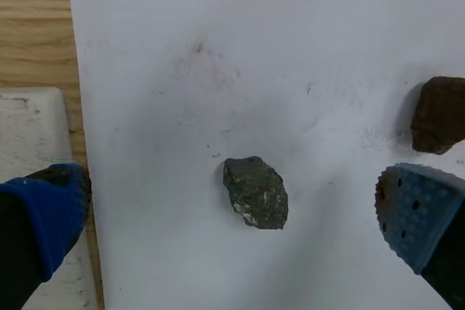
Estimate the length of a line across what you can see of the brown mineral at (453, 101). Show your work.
True span ≈ 2.3 cm
Opposite edges: (453, 77), (453, 145)
Span in the image = 145 - 77 = 68 px
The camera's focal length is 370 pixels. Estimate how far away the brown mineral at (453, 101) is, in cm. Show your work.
Distance = focal length * true span / span in the image = 370 * 2.3 / 68 = 12.5 cm
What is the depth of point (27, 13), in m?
0.120
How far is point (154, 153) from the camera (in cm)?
13.8
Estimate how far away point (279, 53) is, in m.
0.126
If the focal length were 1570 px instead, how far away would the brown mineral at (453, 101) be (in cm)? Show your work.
Distance = focal length * true span / span in the image = 1570 * 2.3 / 68 = 53.1 cm
